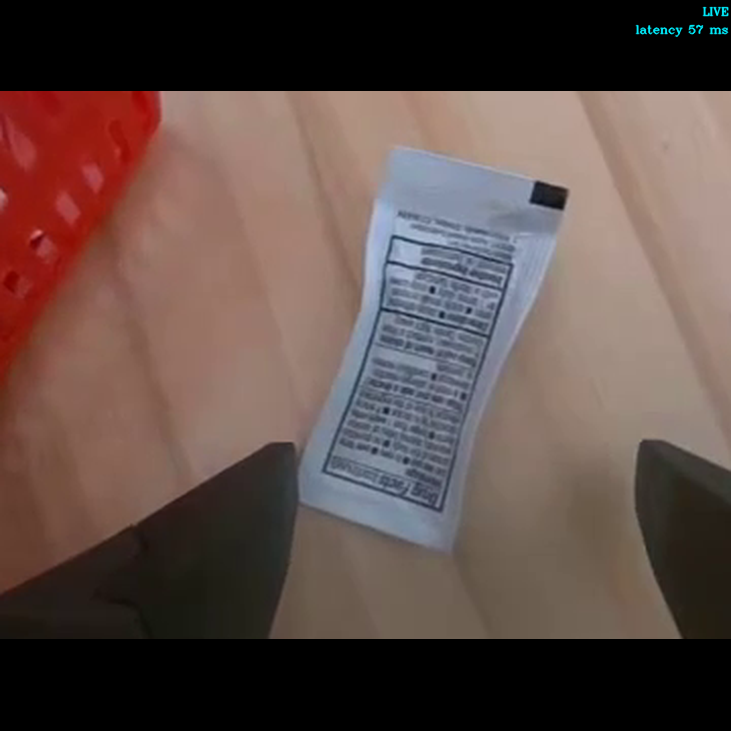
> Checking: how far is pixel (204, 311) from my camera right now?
11.9 cm.
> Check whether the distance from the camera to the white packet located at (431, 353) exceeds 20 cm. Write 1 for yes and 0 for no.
0
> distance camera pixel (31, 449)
11.5 cm.
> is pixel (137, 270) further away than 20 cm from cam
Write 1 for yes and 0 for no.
0
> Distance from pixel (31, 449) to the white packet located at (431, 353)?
7.0 cm.
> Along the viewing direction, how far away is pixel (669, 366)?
11.7 cm.
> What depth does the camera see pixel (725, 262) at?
12.1 cm.
